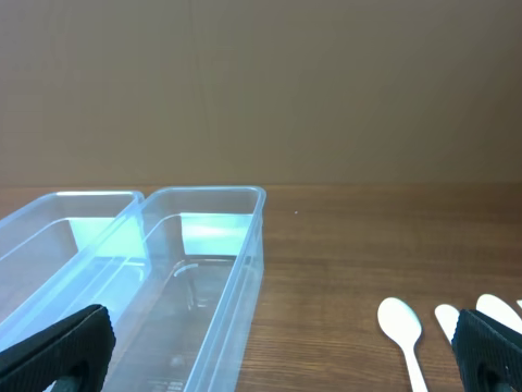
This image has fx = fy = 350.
How far would my fingertips travel in a straight line to get to the utensil at (x=398, y=320)?
a: 10.7 in
b: 22.0 in
-> a: 10.7 in
